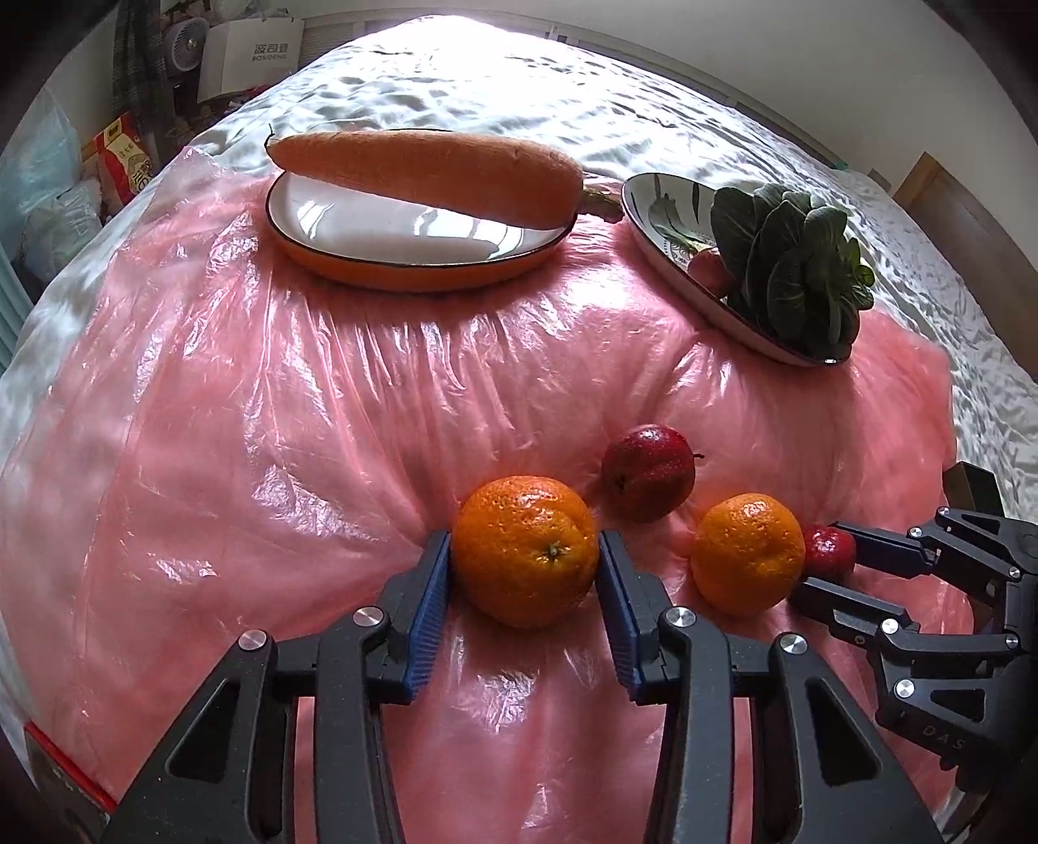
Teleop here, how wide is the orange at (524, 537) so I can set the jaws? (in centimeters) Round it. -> around 4 cm
